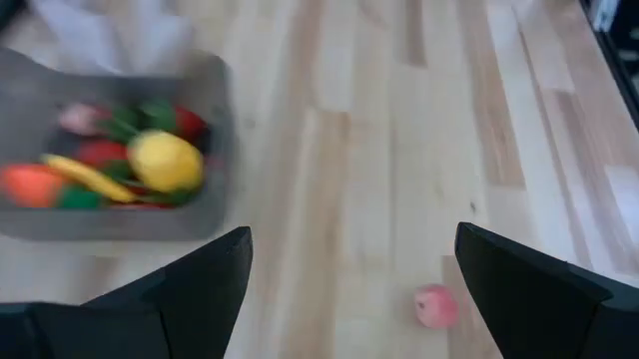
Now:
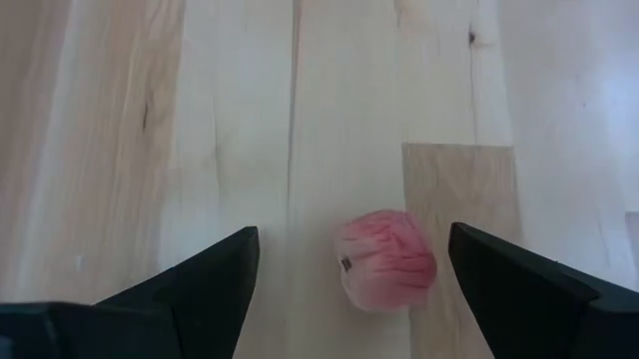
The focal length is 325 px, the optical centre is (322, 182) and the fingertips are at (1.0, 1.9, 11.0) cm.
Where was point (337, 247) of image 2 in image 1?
[417, 301]
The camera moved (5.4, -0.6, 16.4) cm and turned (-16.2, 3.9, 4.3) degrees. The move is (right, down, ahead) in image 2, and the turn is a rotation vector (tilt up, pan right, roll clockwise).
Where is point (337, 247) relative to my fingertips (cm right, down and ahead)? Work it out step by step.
Same point in image 1: (417, 301)
Lens distortion: small
Without the rotation = (417, 301) rotated by (16.2, -3.9, -4.3) degrees = (393, 197)
Disparity in x = 393 - 337 = 56 px
Pixels from centre = 393 - 322 = 71 px
Depth = (focal length * move right - pixels from centre * move ahead) / disparity = (325 * 5.4 - 71 * 16.4) / 56 = (1755 - 1164.4) / 56 = 590.6 / 56 = 10.5 cm
Right of the camera = (x - centre x) * depth / focal length = (337 - 322) * 10.5 / 325 = 0.5 cm
Down from the camera = (y - centre y) * depth / focal length = (247 - 182) * 10.5 / 325 = 2.1 cm
Offset = (right, down, depth) - fingertips = (0.5, 2.1, 10.5) - (1.0, 1.9, 11.0) = (-0.5, 0.2, -0.5) cm
Would the fingertips close on that exact spot? yes
